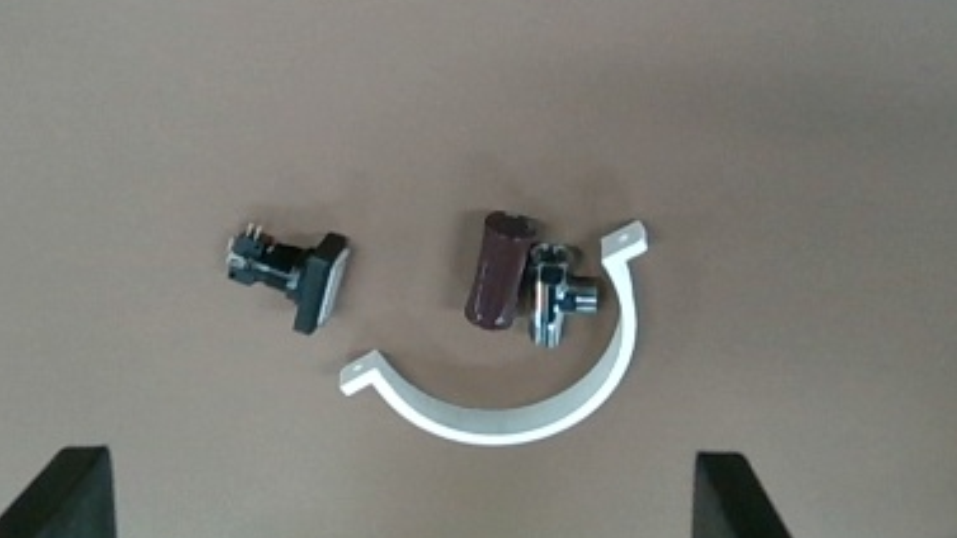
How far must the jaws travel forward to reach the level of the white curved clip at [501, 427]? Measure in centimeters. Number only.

41.2

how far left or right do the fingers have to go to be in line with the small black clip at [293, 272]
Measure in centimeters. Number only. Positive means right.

-8.6

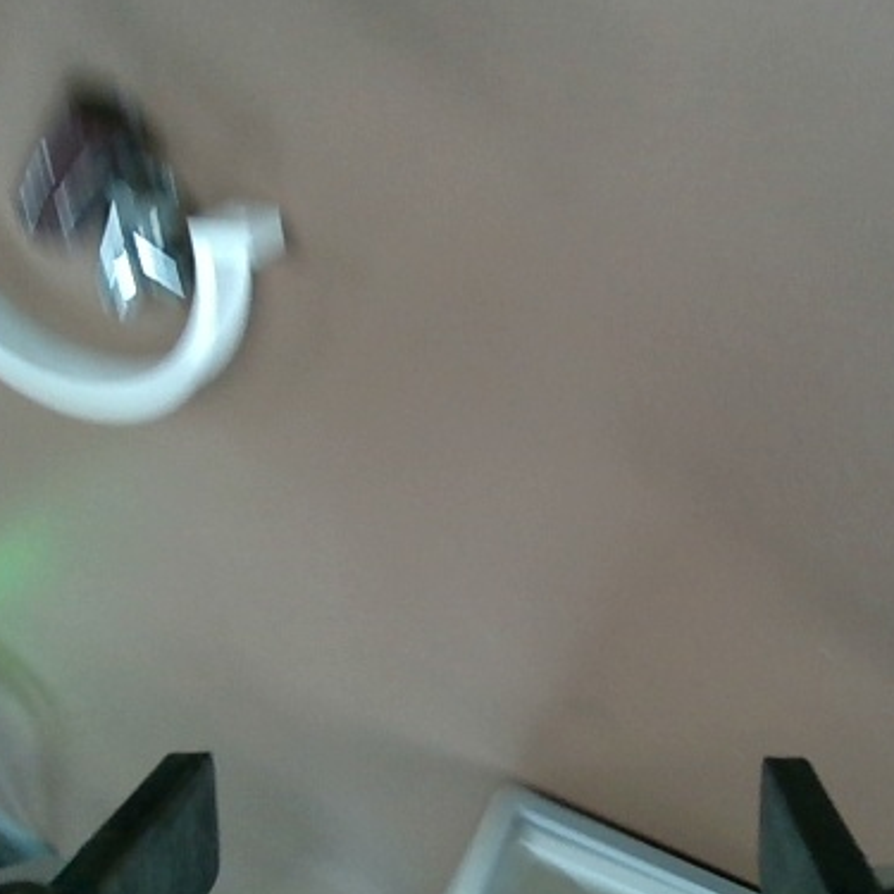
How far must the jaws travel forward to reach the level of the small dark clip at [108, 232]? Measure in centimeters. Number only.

20.6

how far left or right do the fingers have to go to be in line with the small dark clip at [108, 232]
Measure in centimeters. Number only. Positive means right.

-16.1

